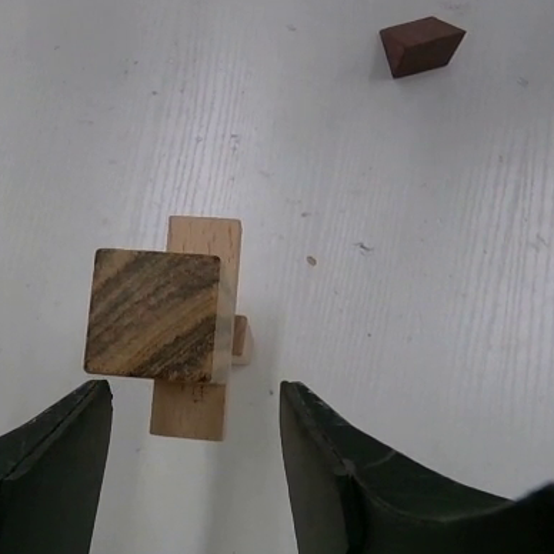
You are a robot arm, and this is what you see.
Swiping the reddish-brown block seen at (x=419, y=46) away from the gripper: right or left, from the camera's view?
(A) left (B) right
(B)
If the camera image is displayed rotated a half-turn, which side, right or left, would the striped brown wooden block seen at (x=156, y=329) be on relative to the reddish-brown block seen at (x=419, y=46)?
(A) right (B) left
(A)
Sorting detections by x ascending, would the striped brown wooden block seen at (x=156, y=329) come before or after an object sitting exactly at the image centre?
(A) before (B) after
(A)
